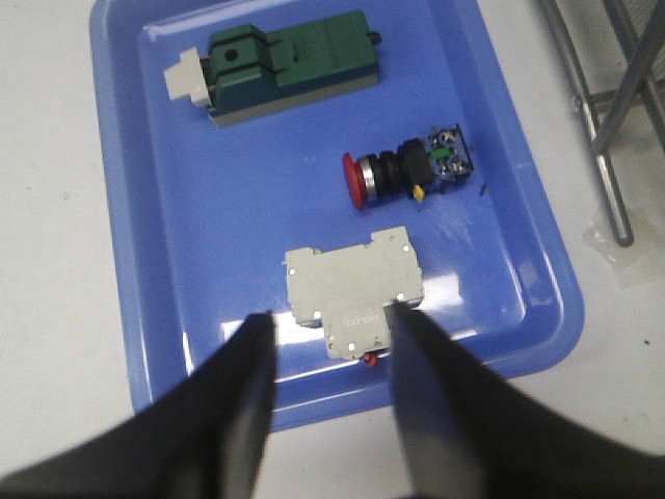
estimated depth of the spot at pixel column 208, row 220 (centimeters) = 36
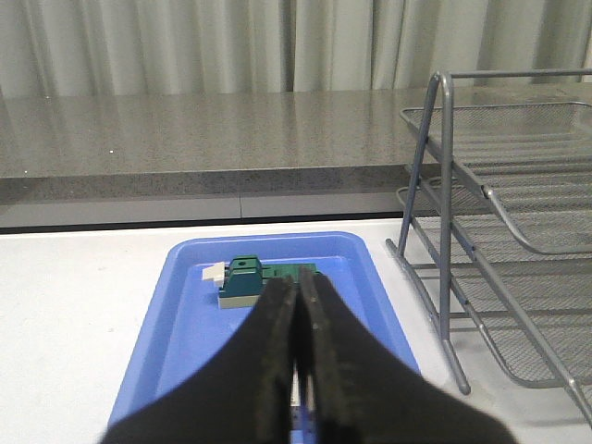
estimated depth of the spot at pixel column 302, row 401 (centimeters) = 11
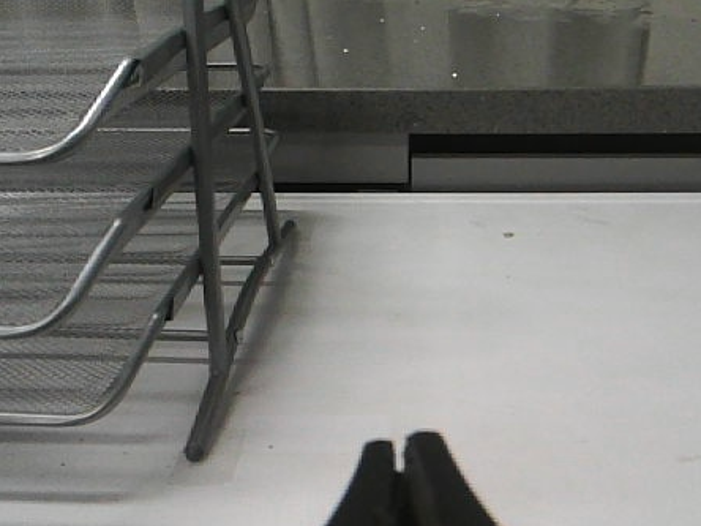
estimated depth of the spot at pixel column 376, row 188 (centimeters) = 70
